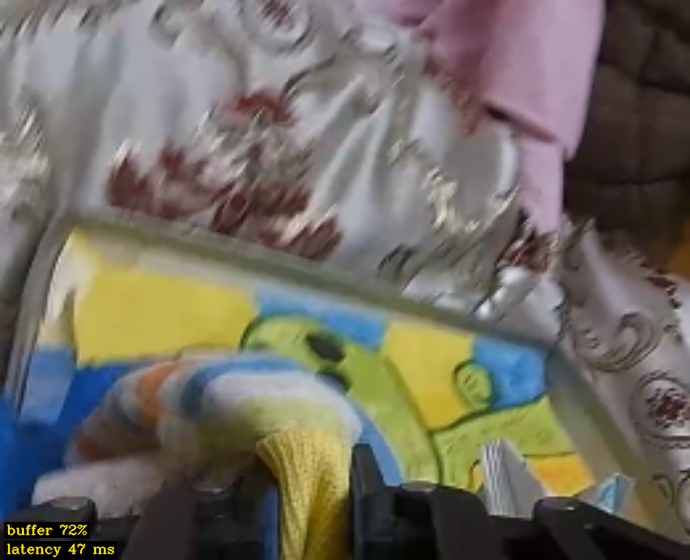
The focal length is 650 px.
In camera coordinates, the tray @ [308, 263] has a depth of 38 cm.
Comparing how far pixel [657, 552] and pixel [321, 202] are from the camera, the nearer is pixel [657, 552].
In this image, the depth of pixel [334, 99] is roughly 42 cm.
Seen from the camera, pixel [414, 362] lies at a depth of 40 cm.
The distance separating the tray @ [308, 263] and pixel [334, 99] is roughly 12 cm.
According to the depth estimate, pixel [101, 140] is 33 cm from the camera.
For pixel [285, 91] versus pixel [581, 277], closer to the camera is pixel [285, 91].
